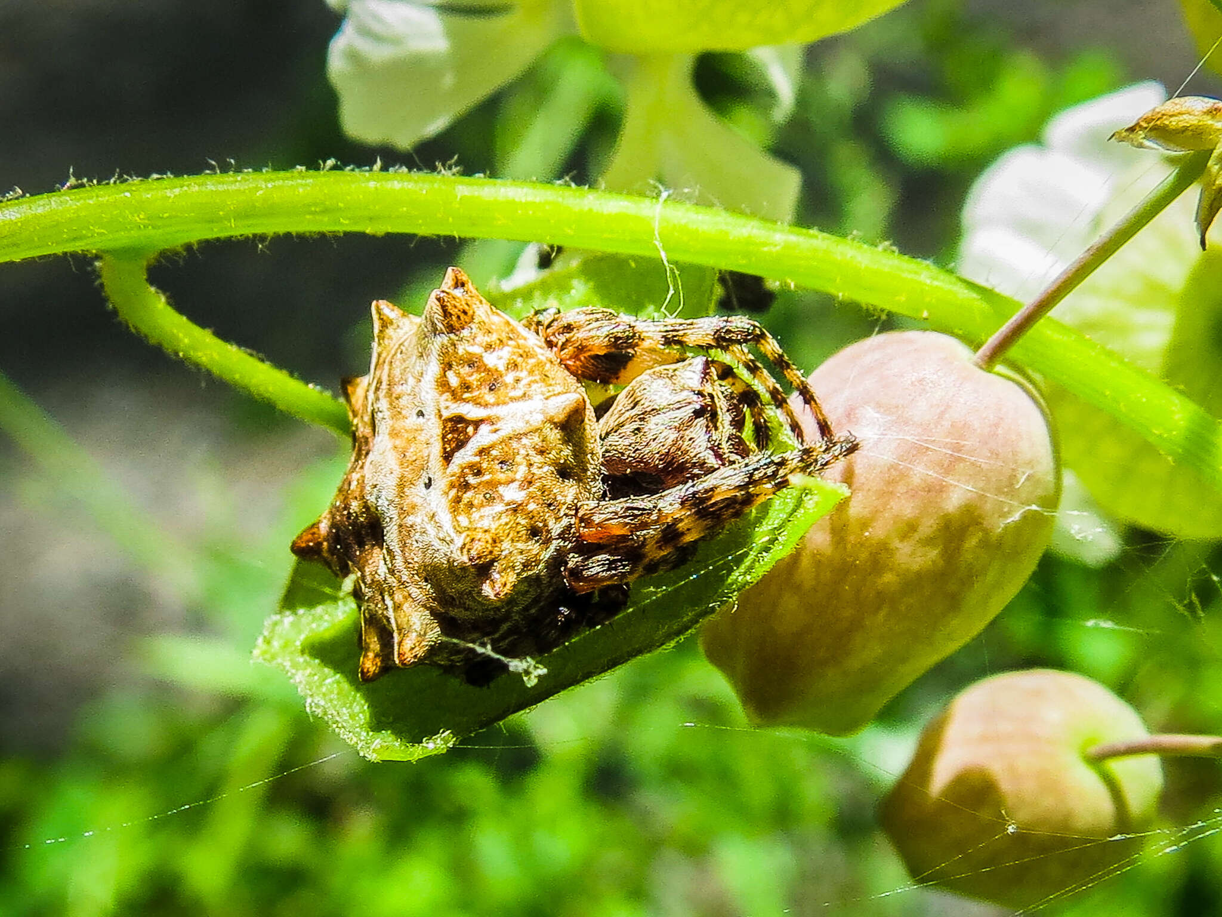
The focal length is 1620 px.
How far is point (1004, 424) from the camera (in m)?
0.05
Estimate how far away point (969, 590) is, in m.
0.05
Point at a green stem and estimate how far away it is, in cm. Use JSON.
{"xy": [210, 346], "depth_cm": 5.2}
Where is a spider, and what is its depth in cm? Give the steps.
Position in the image: (542, 468)
Edge pixels: (302, 556), (796, 371)
Size in pixels = sqrt((796 - 302)**2 + (556 - 371)**2) = 528 px
Actual size ~ 1.4 cm
Depth = focal length * actual size / size in pixels = 1620 * 1.4 / 528 = 4.3 cm
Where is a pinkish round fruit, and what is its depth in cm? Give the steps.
Position in the image: (896, 537)
Edge pixels: (786, 724), (995, 372)
Size in pixels = sqrt((995 - 786)**2 + (724 - 372)**2) = 409 px
Actual size ~ 1.2 cm
Depth = focal length * actual size / size in pixels = 1620 * 1.2 / 409 = 4.8 cm
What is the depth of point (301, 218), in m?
0.05
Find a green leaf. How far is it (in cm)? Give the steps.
Position in the image: (587, 657)
Edge pixels: (308, 701), (841, 495)
Size in pixels = sqrt((841 - 308)**2 + (701 - 495)**2) = 571 px
Actual size ~ 1.6 cm
Depth = focal length * actual size / size in pixels = 1620 * 1.6 / 571 = 4.5 cm
